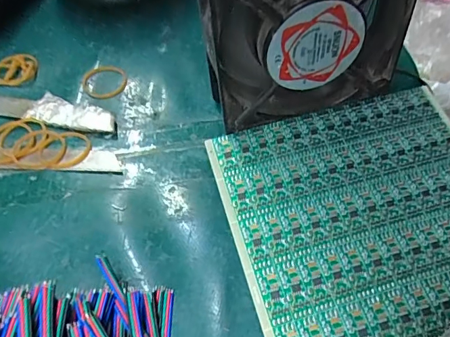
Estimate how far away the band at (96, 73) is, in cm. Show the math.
Edge pixels: (82, 82), (127, 82)
True size ≈ 3.4 cm
Apparent size = 127 - 82 = 45 px
Focal length ≈ 430 px
Distance from the camera = focal length * true size / apparent size = 430 * 3.4 / 45 = 32.5 cm
